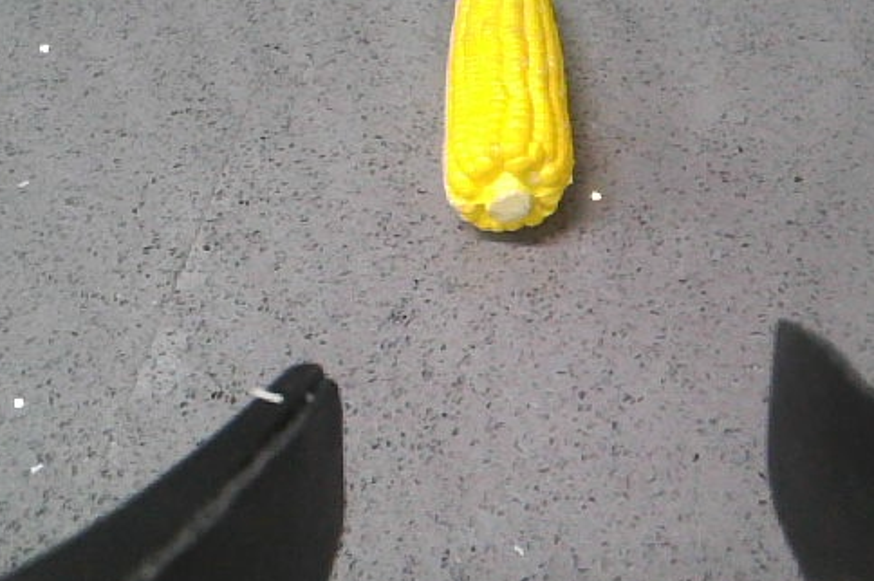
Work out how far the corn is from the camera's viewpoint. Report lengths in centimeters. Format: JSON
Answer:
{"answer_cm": 32.4}
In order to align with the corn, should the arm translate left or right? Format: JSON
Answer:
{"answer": "left"}
